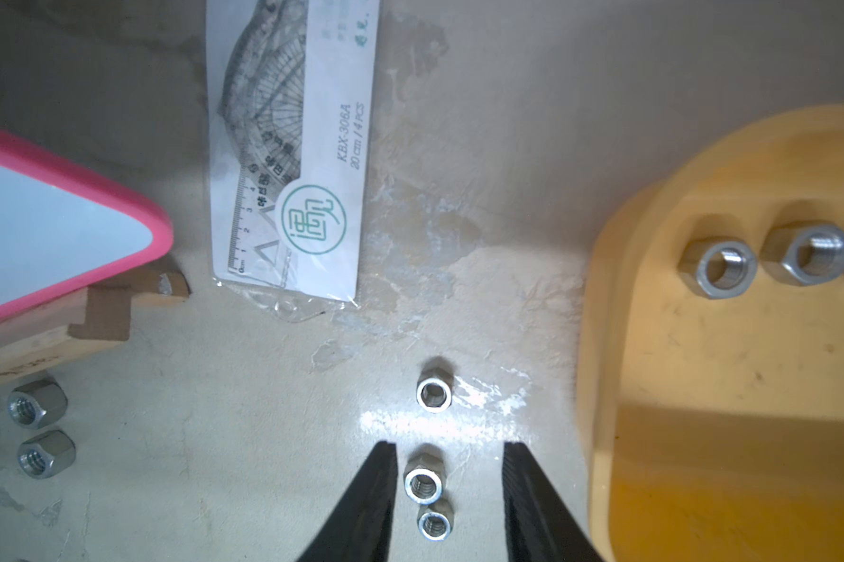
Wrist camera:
Along where the gripper points, the separation between its tips and the silver nut at column 719, row 265 is seven centimetres.
On the wrist cam picture, the silver nut at column 719, row 265 is away from where the fingers aim, vertically, by three centimetres up.
Centering the tool tip on the silver nut at column 719, row 265 calls for a sideways translation of twelve centimetres right.
